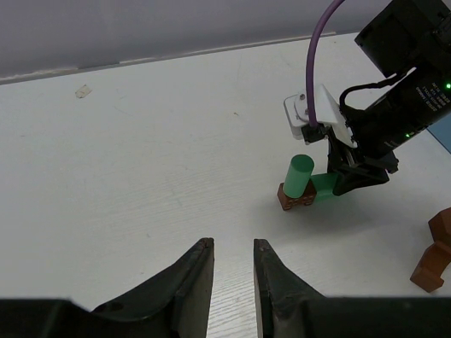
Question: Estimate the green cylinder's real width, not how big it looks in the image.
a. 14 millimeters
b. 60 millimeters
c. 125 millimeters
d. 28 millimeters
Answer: d. 28 millimeters

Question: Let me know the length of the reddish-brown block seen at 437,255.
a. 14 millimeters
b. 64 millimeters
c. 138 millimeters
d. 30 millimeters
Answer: b. 64 millimeters

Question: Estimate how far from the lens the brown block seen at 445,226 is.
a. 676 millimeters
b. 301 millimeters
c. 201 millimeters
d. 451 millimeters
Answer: d. 451 millimeters

